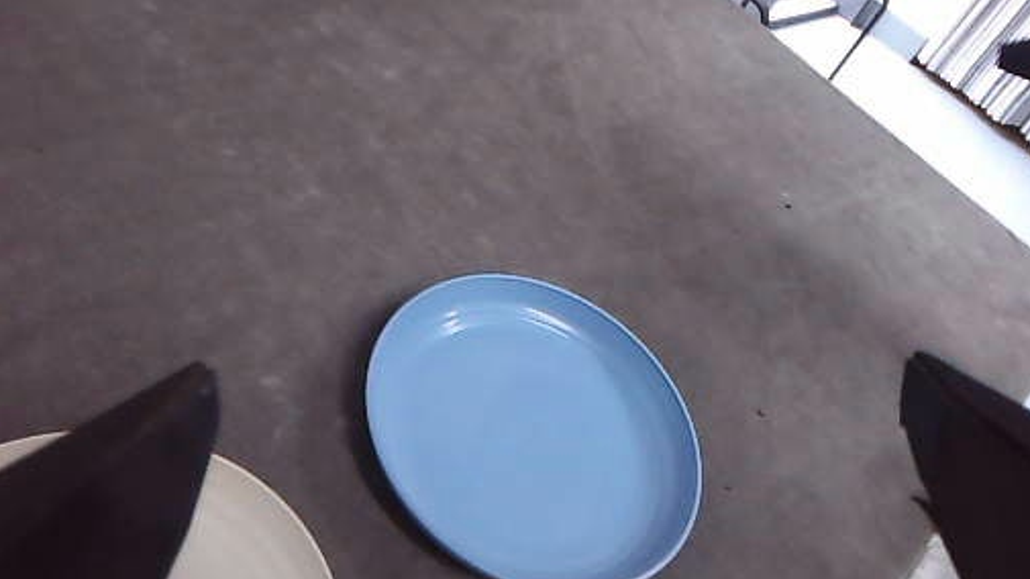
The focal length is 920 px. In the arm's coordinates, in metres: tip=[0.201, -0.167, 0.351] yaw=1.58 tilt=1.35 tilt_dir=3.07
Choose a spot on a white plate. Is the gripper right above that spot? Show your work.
White plate: at (260, 577)
Where the gripper would land: below the picture
Gap right in the picture ≈ -0.027 m
Gap up in the picture ≈ 0.152 m
Picture right, in the arm's axes = (cos(yaw), sin(yaw)) = (cos(1.58), sin(1.58)) = (-0.009, 1.000)
Picture up, in the arm's axes = (-sin(yaw), cos(yaw)) = (-1.000, -0.009)
Move = gap right × picture right + gap up × picture up = -0.027 × (-0.009, 1.000) + 0.152 × (-1.000, -0.009) = (-0.152, -0.028) m
New position = tip + move = (0.201, -0.167) + (-0.152, -0.028) = (0.049, -0.195) m
Distance to move = √((-0.152)² + (-0.028)²) = 0.155 m
Lined up (within 0.02 m)? 0.155 ≥ 0.02, so no
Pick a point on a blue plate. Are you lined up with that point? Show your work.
Blue plate: at (533, 433)
Where the gripper would land: below the picture
Gap right in the picture ≈ 0.096 m
Gap up in the picture ≈ 0.264 m
Picture right, in the arm's axes = (cos(yaw), sin(yaw)) = (cos(1.58), sin(1.58)) = (-0.009, 1.000)
Picture up, in the arm's axes = (-sin(yaw), cos(yaw)) = (-1.000, -0.009)
Move = gap right × picture right + gap up × picture up = 0.096 × (-0.009, 1.000) + 0.264 × (-1.000, -0.009) = (-0.265, 0.094) m
New position = tip + move = (0.201, -0.167) + (-0.265, 0.094) = (-0.064, -0.073) m
Distance to move = √((-0.265)² + 0.094²) = 0.281 m
Lined up (within 0.02 m)? 0.281 ≥ 0.02, so no
